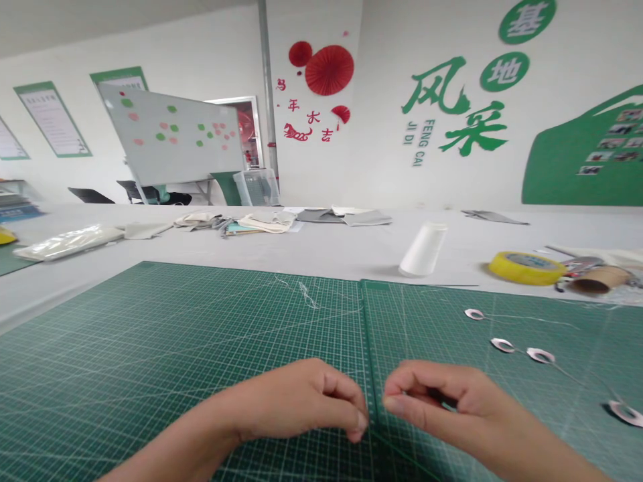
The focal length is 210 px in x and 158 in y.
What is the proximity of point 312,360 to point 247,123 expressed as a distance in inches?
141.20

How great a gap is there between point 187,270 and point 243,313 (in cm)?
26.7

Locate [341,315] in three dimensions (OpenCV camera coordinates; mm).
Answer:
(34, 179, 391)

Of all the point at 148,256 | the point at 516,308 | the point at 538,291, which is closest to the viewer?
the point at 516,308

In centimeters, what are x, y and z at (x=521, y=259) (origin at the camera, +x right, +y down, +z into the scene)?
(49.8, 6.2, 61.0)

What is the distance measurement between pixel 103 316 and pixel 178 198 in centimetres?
431.4

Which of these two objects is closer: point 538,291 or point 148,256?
point 538,291

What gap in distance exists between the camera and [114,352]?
282mm

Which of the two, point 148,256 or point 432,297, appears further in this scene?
point 148,256

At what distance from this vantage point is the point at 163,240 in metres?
0.73

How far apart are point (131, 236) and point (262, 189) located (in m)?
2.10

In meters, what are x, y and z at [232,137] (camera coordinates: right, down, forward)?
(-1.117, -1.711, 2.432)

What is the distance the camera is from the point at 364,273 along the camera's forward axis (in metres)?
0.54

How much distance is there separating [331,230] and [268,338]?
57.0cm

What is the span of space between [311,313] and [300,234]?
0.44 m

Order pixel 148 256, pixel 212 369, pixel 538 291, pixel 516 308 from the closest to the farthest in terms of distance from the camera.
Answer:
pixel 212 369 < pixel 516 308 < pixel 538 291 < pixel 148 256

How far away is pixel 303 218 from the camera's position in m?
0.94

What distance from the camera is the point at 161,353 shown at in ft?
0.94

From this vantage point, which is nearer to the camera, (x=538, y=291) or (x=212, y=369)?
(x=212, y=369)

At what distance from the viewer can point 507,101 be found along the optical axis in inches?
94.02

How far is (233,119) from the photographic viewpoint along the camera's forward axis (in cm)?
233.8

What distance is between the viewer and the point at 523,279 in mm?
554

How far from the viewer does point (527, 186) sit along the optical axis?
3042 mm
